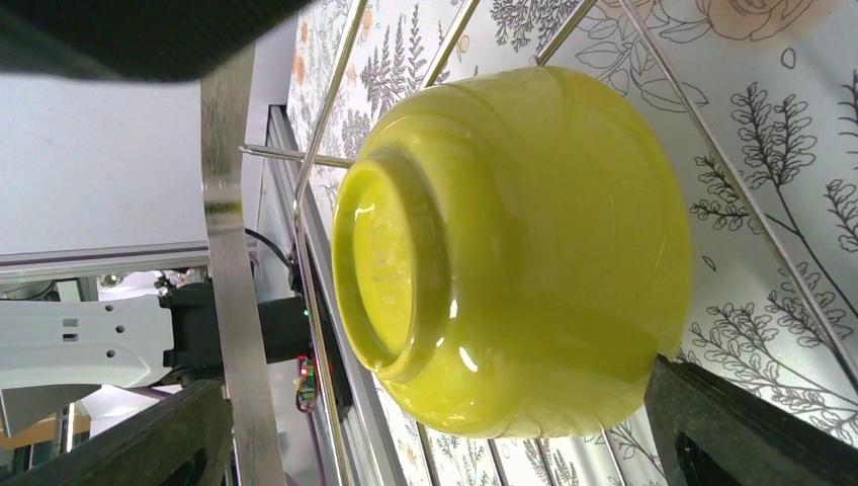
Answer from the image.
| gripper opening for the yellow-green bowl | 9.4 centimetres |
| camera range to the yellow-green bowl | 8.3 centimetres |
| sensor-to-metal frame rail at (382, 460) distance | 34.5 centimetres |
